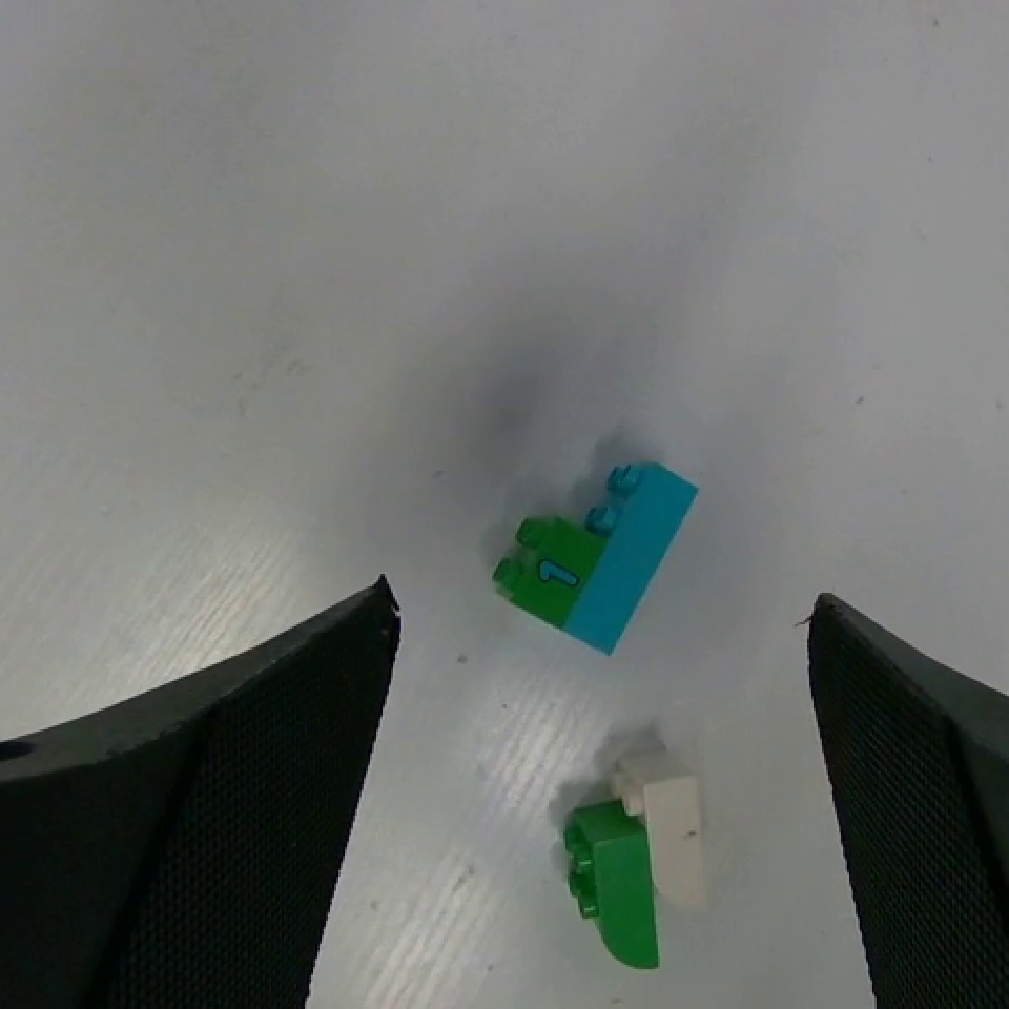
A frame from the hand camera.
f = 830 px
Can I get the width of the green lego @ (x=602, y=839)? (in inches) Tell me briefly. Just about 1.1 inches.
